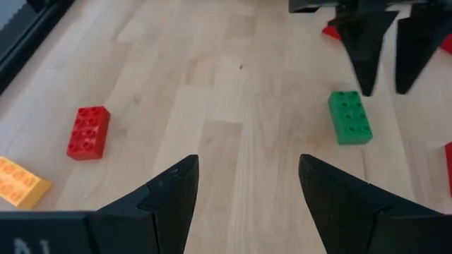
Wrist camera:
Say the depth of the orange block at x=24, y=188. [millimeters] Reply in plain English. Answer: In camera coordinates, the orange block at x=24, y=188 has a depth of 240 mm.
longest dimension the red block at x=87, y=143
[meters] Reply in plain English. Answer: The true length of the red block at x=87, y=143, not its pixel size, is 0.065 m.
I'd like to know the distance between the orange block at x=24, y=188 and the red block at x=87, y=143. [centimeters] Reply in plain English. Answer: The straight-line distance between the orange block at x=24, y=188 and the red block at x=87, y=143 is 7.4 cm.
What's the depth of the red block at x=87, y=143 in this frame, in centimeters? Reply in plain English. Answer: The distance from the camera to the red block at x=87, y=143 is 26.2 cm.
